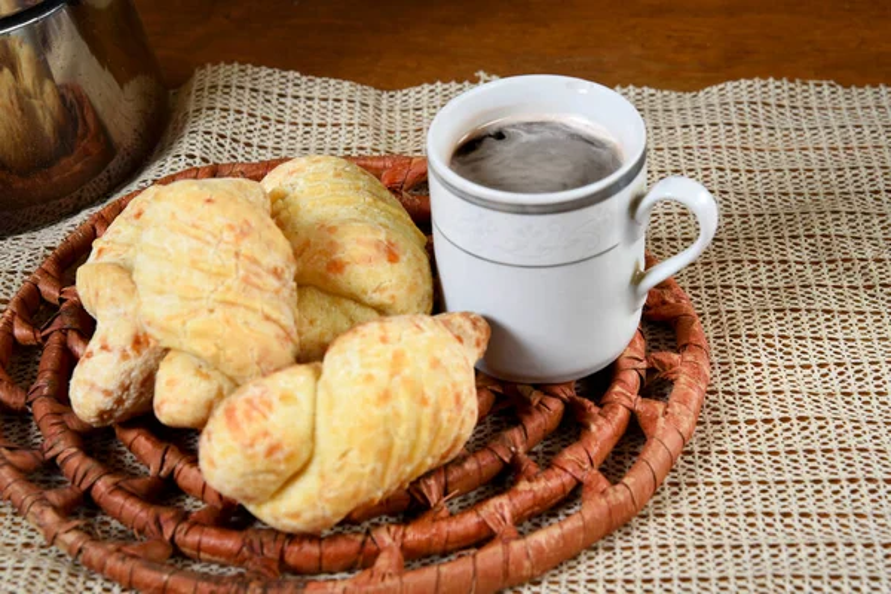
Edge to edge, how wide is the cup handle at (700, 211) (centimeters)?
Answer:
2.8
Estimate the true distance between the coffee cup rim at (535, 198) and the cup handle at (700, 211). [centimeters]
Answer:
6.1
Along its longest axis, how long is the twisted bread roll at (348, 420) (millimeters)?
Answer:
96
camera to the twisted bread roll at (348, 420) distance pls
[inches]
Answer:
20.0
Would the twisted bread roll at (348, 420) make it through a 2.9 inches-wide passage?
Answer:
yes
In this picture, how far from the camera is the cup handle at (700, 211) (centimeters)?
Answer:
54.6
